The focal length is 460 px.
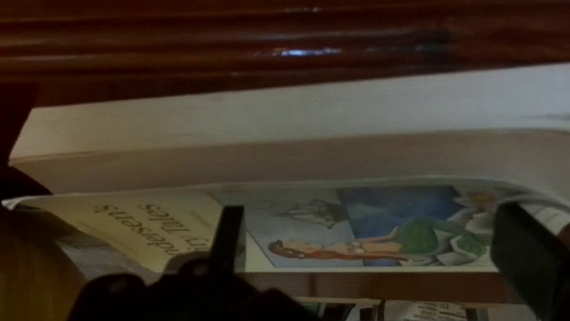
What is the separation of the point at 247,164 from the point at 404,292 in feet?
0.765

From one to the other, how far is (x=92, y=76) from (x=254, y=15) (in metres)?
0.060

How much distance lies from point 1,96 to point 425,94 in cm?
15.0

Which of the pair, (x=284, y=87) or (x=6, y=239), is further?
(x=6, y=239)

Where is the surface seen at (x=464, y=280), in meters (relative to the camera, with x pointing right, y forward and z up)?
(0.122, 0.314, -0.082)

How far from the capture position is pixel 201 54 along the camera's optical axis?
0.154 m

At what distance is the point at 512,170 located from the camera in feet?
0.488

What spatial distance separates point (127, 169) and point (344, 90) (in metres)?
0.079

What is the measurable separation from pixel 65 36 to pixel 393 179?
4.79 inches

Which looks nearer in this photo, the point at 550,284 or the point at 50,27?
the point at 550,284

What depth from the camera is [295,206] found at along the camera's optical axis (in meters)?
0.177

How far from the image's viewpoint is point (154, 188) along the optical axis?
6.71 inches

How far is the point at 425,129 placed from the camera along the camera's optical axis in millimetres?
134

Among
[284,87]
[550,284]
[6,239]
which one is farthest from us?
[6,239]

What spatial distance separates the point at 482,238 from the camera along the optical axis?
193 millimetres

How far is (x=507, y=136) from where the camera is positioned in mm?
133

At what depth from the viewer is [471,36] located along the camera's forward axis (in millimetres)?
144

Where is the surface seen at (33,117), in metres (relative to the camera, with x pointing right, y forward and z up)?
(-0.092, 0.170, 0.016)

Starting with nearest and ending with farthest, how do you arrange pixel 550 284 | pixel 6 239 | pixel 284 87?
1. pixel 550 284
2. pixel 284 87
3. pixel 6 239

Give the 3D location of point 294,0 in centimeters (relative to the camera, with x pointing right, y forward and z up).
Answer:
(0.3, 15.2, 5.2)

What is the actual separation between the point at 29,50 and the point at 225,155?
78 millimetres

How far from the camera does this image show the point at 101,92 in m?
0.164
